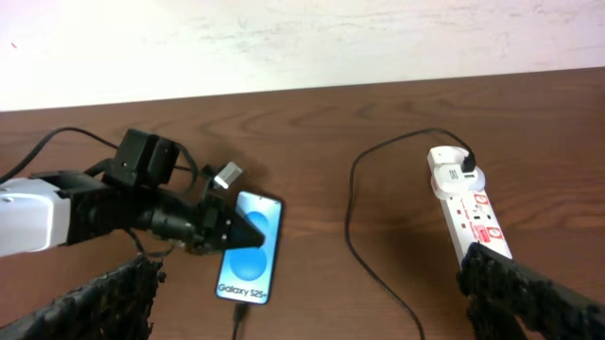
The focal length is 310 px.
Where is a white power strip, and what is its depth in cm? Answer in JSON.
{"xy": [471, 220], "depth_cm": 43.9}
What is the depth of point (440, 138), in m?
0.561
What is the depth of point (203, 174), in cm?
45.9
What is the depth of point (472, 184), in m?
0.439
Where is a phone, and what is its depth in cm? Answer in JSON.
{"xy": [247, 265], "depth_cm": 44.1}
